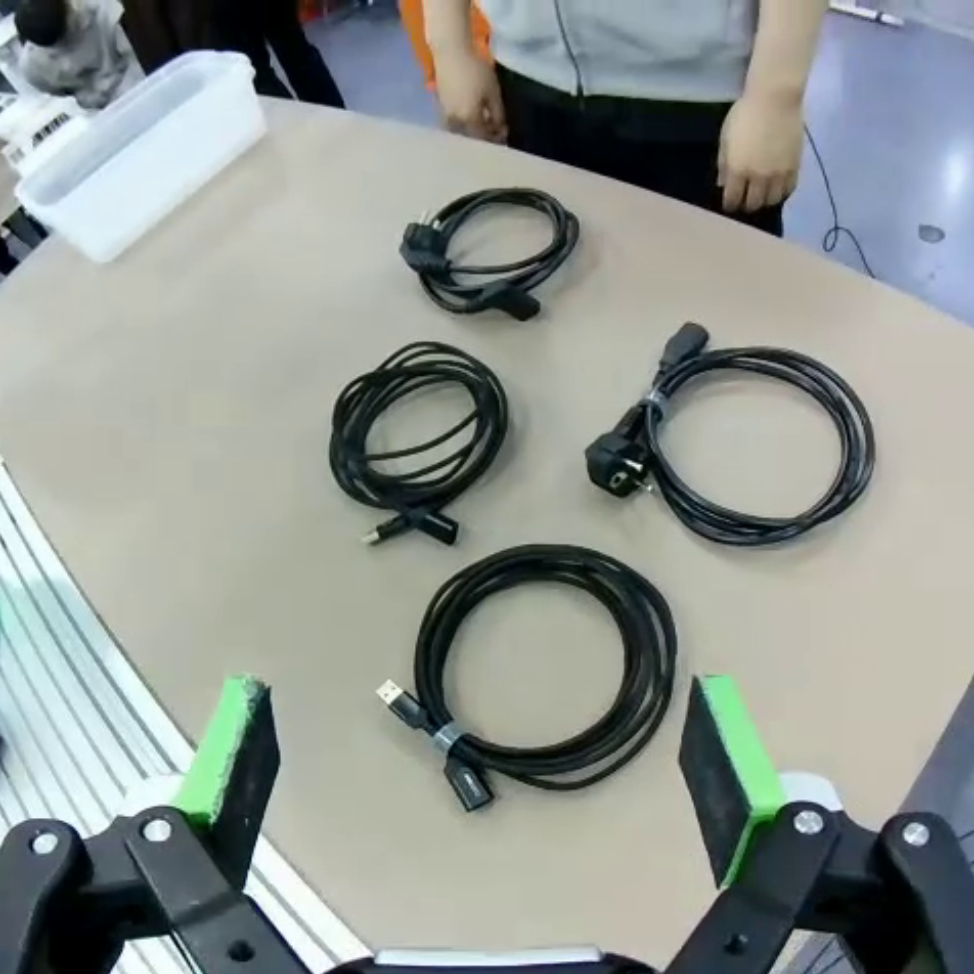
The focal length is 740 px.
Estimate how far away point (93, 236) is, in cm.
78.5
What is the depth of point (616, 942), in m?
0.348
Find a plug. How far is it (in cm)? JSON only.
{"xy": [618, 459], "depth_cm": 46.7}
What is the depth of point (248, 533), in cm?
55.4
